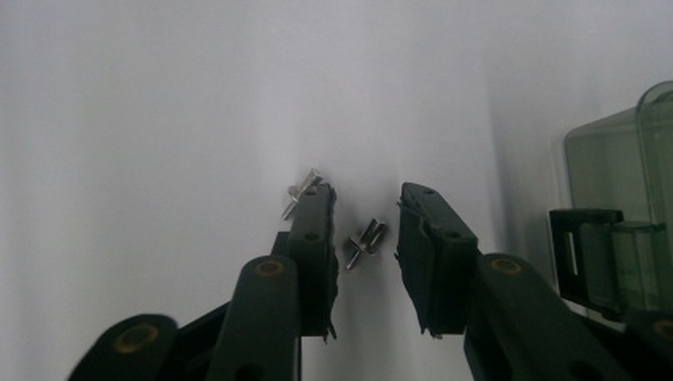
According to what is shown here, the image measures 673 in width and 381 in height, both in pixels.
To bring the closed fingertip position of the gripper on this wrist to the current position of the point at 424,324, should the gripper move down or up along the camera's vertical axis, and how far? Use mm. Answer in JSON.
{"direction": "down", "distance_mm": 23}

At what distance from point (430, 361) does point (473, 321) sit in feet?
0.173

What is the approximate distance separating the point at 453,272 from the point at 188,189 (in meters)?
0.087

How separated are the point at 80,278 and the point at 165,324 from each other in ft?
0.276

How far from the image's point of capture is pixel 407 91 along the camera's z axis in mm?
113

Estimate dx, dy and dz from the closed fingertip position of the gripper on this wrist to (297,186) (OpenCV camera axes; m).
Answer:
(-0.021, -0.008, 0.000)

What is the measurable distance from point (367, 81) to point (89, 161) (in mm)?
97

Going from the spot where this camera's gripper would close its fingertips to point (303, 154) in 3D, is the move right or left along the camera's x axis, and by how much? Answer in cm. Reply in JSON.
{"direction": "left", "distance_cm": 1.9}

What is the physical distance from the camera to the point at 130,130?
0.377 feet

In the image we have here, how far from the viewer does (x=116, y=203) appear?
114mm

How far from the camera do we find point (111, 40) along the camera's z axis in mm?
116

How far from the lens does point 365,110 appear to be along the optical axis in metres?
0.113

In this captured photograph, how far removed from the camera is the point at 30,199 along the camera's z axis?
0.379 feet

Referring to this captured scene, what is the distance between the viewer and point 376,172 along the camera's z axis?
0.112 m

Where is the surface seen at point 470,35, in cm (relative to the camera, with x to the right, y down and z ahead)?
(4.4, -5.1, 11.3)

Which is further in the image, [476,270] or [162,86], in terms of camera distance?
[162,86]

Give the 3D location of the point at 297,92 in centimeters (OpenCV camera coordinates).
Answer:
(-1.3, -3.2, 11.4)

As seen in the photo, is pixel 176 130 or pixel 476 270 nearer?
pixel 476 270

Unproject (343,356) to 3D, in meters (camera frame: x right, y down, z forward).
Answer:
(0.002, 0.053, 0.110)

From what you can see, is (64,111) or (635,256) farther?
(64,111)

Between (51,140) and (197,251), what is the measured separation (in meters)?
0.063

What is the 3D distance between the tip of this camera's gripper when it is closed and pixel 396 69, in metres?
0.048

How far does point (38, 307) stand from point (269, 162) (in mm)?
91

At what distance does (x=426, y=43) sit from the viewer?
113 millimetres

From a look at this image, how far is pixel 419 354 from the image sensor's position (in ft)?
0.360
